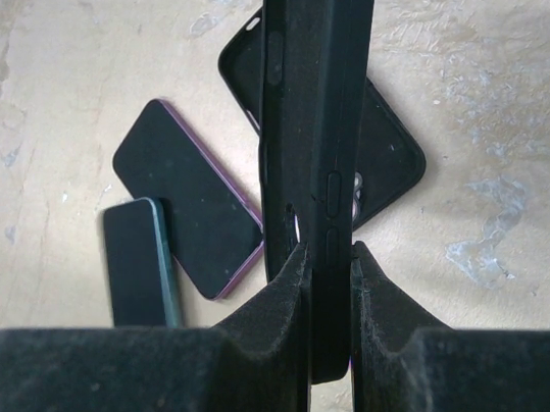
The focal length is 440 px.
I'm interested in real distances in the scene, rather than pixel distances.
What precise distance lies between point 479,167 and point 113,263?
27.2 centimetres

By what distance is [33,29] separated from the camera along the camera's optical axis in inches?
16.88

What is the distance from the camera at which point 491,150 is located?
0.724 ft

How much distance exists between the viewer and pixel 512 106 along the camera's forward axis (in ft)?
0.706

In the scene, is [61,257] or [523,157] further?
[61,257]

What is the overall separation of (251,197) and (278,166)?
0.122 metres

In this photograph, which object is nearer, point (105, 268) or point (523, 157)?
point (523, 157)

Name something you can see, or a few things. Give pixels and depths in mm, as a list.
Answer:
- phone case (319, 106): 107 mm

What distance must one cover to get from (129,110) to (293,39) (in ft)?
0.777

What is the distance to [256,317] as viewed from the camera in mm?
85

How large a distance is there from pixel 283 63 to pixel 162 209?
191mm

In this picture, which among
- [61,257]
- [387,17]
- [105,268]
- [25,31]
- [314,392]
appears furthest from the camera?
[25,31]

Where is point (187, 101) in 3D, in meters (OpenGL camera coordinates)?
(-0.062, 0.076, -0.332)

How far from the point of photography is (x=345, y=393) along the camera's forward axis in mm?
266

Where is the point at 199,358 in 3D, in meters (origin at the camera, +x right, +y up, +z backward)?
(-0.006, -0.012, -0.036)

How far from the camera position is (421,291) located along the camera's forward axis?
0.790 feet

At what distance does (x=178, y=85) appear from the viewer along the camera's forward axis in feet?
1.106

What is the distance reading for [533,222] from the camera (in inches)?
8.26
